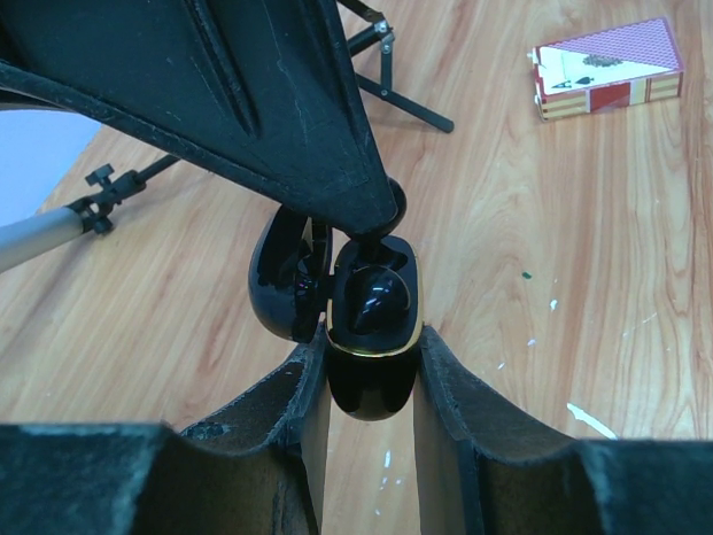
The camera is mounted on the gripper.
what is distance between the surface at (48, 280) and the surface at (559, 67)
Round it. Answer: I'd say 49 cm.
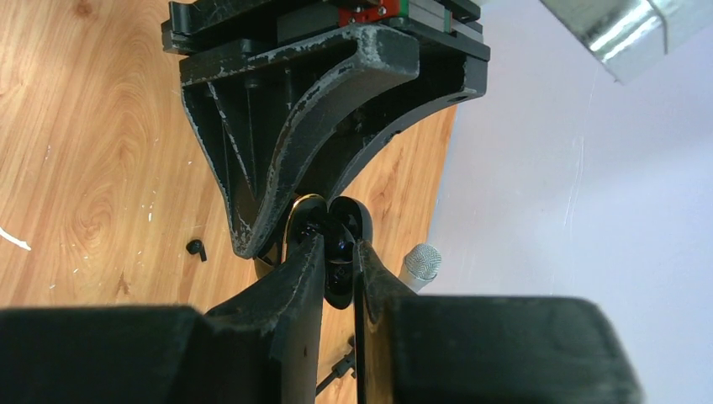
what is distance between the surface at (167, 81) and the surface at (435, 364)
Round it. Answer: I'd say 42 cm.
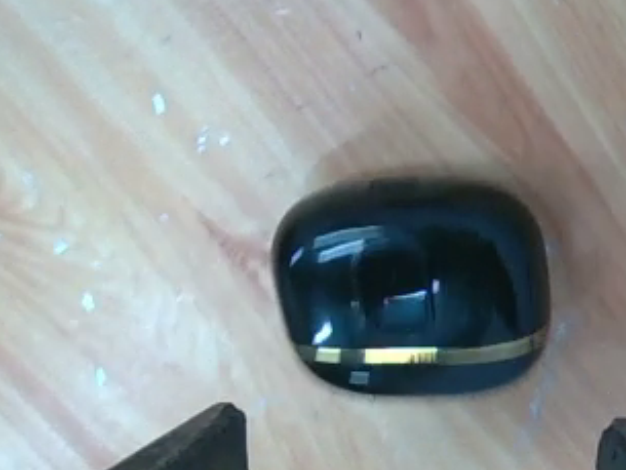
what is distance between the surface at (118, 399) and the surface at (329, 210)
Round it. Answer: I'd say 9 cm.
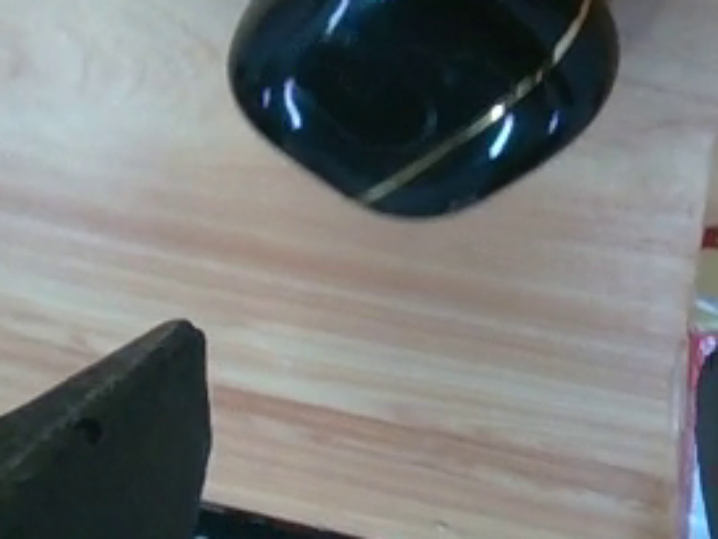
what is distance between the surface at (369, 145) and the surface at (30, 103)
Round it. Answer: I'd say 8 cm.
